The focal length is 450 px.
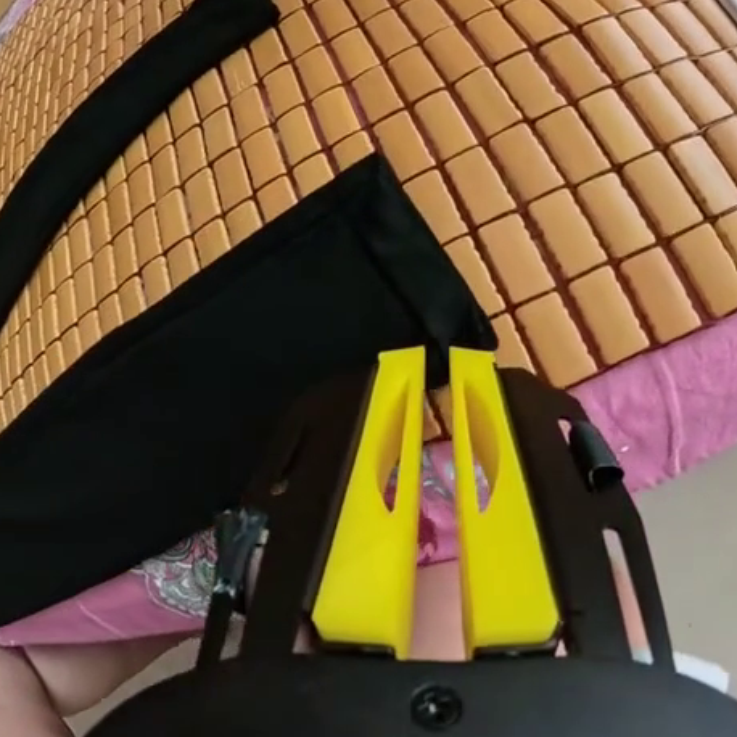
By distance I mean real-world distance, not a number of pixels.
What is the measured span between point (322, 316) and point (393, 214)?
0.197ft

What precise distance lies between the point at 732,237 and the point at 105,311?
36.8 cm

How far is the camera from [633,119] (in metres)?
0.17

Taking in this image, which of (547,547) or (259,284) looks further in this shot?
(259,284)

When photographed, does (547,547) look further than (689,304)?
No

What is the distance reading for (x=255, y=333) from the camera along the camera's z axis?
9.25 inches

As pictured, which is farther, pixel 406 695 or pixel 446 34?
pixel 446 34

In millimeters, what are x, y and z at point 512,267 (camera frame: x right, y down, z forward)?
(63, -45, 189)

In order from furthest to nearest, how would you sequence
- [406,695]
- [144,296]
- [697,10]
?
[144,296], [697,10], [406,695]

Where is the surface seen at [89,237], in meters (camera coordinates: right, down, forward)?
(-0.217, -0.096, 0.308)

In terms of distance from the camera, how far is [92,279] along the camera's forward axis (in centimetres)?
29.9

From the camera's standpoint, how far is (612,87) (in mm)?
174

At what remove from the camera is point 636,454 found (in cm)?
18.0

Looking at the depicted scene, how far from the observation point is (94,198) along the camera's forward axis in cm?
30.9

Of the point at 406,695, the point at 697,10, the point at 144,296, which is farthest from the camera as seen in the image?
the point at 144,296

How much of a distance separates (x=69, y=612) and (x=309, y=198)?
38.6 cm

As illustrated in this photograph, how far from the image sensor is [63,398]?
0.29 m

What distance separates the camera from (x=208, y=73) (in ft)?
0.90

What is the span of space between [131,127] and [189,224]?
0.12 meters

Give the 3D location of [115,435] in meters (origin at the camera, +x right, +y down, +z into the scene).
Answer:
(-0.164, 0.043, 0.269)

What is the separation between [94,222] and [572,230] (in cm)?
32.9

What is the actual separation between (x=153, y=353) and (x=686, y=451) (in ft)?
0.96

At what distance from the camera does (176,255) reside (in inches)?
10.43
